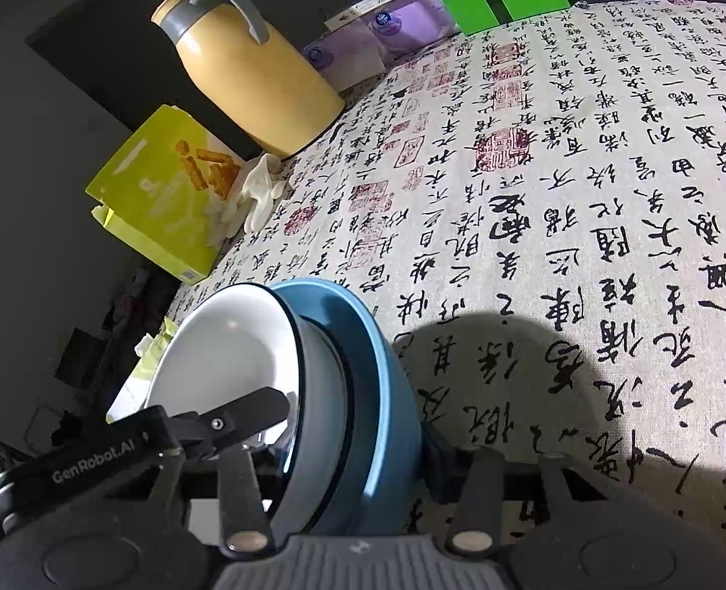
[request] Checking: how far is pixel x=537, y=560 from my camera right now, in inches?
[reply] I'd estimate 1.8 inches.
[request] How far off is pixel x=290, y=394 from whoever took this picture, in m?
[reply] Pixel x=290, y=394 sits about 0.165 metres away.
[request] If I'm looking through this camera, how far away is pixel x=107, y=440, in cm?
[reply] Somewhere near 10.5 centimetres.
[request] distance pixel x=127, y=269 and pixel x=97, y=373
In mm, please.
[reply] Approximately 737 millimetres.
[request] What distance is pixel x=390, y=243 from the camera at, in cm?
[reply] 27.9 centimetres, roughly.
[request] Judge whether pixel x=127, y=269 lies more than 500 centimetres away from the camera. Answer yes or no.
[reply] no
